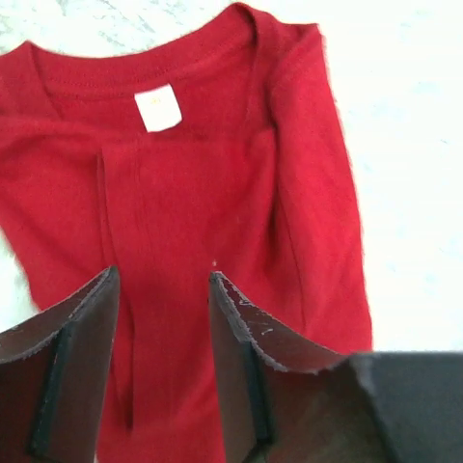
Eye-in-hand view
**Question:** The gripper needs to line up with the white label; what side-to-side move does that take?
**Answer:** Left: 0.9 centimeters

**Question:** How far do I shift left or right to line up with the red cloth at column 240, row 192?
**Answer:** Right: 4.8 centimeters

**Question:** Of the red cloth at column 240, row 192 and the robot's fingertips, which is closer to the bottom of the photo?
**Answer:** The robot's fingertips

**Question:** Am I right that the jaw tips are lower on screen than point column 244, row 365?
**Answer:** No

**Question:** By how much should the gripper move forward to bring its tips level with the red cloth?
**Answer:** Approximately 10.8 centimeters

